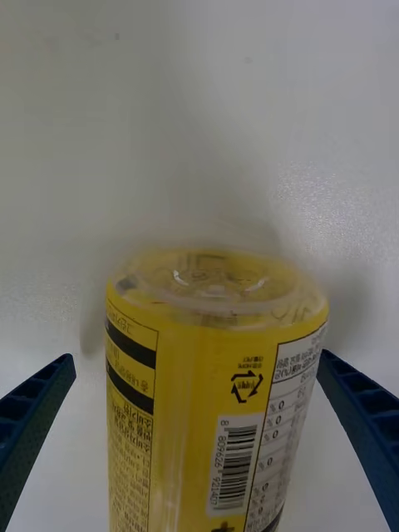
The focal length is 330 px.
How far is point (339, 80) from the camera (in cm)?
10.5
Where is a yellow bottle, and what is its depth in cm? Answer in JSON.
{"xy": [209, 385], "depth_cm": 7.1}
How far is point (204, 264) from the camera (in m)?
0.120
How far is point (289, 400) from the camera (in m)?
0.078
